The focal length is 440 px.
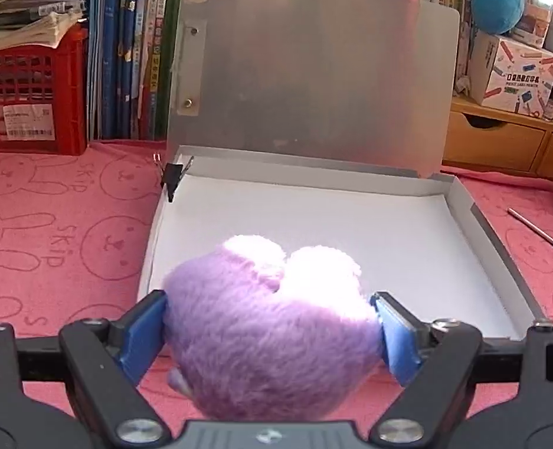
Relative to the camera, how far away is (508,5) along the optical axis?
0.444 m

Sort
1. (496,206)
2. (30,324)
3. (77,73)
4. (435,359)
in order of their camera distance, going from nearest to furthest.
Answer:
(435,359), (30,324), (77,73), (496,206)

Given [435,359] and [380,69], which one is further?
[380,69]

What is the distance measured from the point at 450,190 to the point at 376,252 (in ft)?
0.473

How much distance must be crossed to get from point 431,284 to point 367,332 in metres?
0.252

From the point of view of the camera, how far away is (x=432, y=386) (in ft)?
0.244

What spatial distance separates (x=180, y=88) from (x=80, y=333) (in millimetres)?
376

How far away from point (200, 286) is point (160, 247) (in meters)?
0.202

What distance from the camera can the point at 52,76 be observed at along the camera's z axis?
1.285ft

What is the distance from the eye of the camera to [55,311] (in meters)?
0.274

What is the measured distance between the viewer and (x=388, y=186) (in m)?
0.458

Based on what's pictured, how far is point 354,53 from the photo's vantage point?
1.476ft

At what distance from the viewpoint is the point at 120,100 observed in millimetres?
446

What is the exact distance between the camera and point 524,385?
7.0 cm

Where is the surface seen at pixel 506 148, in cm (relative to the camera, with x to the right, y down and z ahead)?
(32.3, -10.2, 55.4)

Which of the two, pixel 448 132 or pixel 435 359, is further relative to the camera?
pixel 448 132

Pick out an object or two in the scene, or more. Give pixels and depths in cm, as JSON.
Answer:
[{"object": "upright lid", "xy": [320, 62], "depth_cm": 45.1}, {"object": "open grey box", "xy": [493, 244], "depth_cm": 37.5}, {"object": "fluffy purple plush toy", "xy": [265, 335], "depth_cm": 12.3}]

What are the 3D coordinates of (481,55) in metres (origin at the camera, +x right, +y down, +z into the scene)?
(0.276, -0.221, 0.512)
